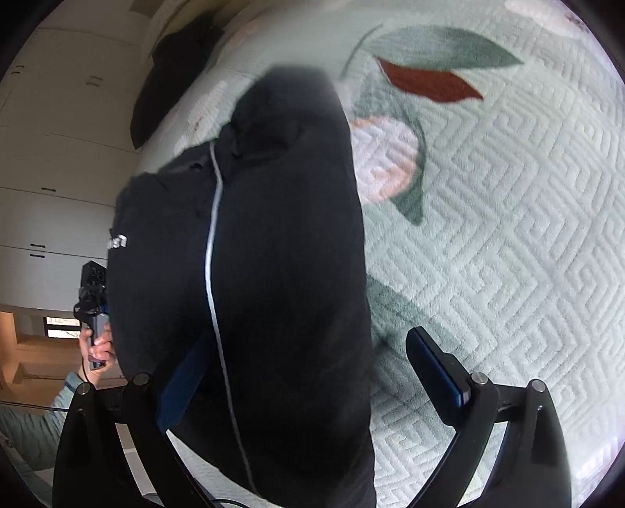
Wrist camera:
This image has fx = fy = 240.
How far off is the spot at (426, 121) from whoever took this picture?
5.1 in

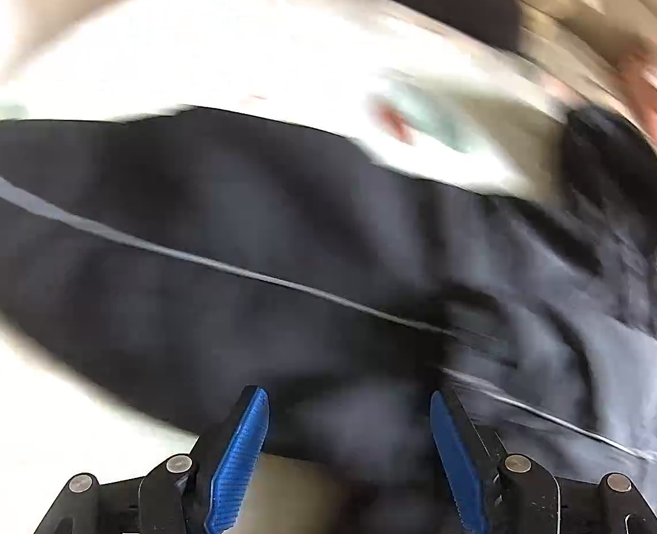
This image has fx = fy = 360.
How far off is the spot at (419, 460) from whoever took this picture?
7.1 in

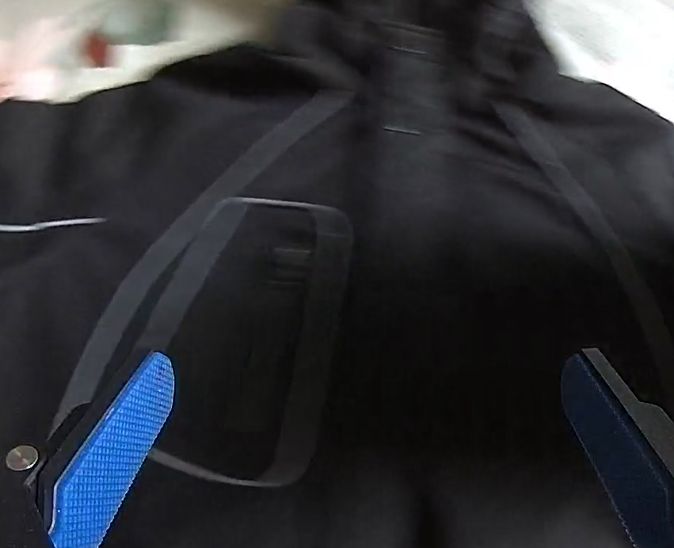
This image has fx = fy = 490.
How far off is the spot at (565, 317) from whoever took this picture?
10.1 in

